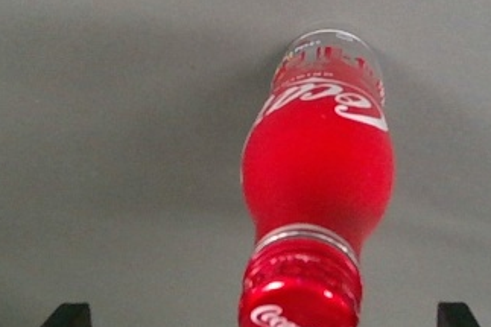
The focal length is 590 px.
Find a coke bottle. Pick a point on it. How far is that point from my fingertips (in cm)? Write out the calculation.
Where the fingertips would meet: pixel (258, 314), depth ≈ 15.5 cm
Coke bottle: pixel (319, 169), depth ≈ 15.3 cm
Ahead = object depth - fingertip depth = 15.3 - 15.5 = -0.2 cm
Right of the fingertips ≈ 1.6 cm
Down from the fingertips ≈ -3.9 cm
Distance = √(ahead² + right² + down²) = √((-0.2)² + 1.6² + (-3.9)²) = 4.2 cm
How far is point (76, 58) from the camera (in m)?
0.304
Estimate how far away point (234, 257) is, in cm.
33.8
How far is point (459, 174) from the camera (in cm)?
30.9
